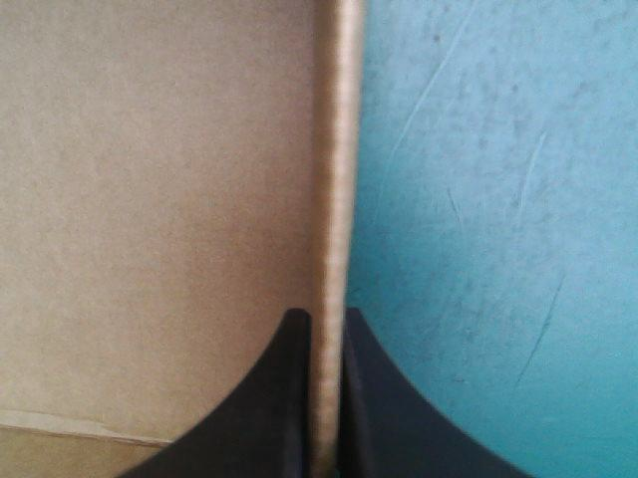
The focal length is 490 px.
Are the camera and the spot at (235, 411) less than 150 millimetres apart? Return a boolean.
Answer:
True
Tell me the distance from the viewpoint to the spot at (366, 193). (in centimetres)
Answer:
17.6 centimetres, roughly.
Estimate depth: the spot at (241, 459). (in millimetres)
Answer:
Roughly 62 millimetres from the viewpoint.
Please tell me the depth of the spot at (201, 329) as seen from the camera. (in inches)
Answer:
I'd estimate 7.1 inches.
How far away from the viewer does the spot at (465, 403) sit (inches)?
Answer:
The depth is 7.2 inches.
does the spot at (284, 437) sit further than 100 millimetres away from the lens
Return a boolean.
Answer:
False
